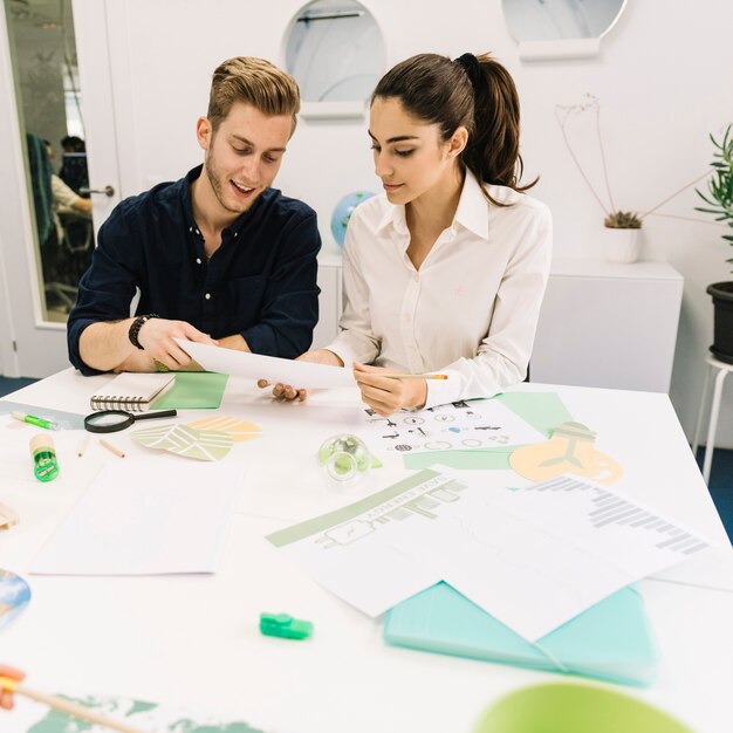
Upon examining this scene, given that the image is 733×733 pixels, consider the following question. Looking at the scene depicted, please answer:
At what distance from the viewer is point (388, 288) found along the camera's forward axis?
1.60 metres

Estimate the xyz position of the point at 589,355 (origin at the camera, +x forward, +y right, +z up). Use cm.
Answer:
(240, 81, 4)

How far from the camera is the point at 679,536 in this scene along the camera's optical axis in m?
0.83

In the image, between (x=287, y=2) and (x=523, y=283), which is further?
(x=287, y=2)

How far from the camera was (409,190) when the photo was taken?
1.46 metres

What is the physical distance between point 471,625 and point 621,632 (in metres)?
0.15

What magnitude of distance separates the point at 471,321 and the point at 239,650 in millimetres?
1037

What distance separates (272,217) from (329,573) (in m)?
1.13

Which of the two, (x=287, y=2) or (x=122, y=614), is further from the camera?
(x=287, y=2)

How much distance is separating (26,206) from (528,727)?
344cm

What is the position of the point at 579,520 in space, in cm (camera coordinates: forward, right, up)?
(85, 27, -20)

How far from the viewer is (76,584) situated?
75cm

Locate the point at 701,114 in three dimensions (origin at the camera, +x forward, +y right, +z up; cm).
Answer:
(247, 125, 94)

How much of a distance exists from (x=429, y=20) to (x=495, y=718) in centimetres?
264

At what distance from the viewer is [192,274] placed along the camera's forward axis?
1.66 metres

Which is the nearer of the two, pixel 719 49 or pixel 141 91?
pixel 719 49

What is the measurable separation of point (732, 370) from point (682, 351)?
409 mm

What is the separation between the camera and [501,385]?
1.40m

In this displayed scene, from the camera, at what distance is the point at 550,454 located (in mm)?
1071

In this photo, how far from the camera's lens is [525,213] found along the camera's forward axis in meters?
1.50

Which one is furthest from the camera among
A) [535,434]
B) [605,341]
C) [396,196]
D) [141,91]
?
[141,91]

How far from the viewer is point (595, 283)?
2.33 m

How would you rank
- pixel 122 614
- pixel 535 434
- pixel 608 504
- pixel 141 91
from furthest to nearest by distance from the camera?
pixel 141 91 > pixel 535 434 > pixel 608 504 > pixel 122 614
